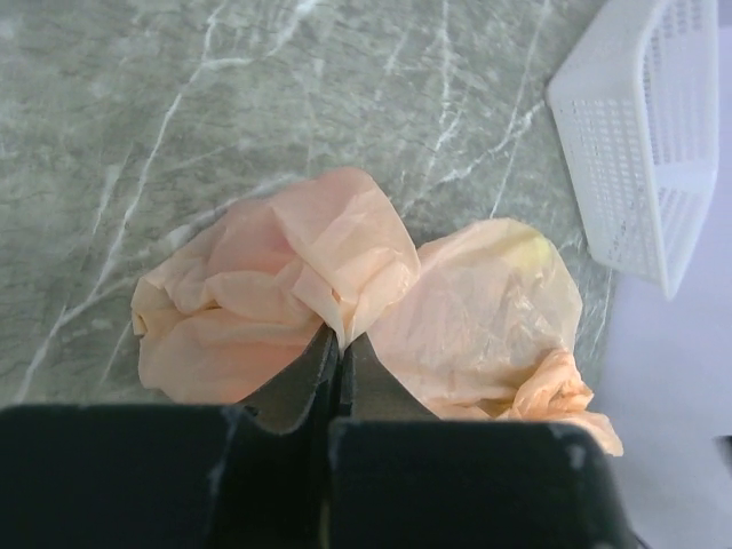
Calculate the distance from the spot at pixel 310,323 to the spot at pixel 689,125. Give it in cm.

69.6 cm

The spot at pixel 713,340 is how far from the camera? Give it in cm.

68.3 cm

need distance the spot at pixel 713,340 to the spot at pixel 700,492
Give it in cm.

23.6 cm

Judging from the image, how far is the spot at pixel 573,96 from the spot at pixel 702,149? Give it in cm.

32.7 cm

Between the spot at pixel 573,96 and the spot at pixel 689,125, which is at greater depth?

the spot at pixel 689,125

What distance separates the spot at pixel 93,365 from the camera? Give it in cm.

21.7 cm

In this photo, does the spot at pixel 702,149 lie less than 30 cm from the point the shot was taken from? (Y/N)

N

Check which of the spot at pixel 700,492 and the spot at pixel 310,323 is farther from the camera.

the spot at pixel 700,492

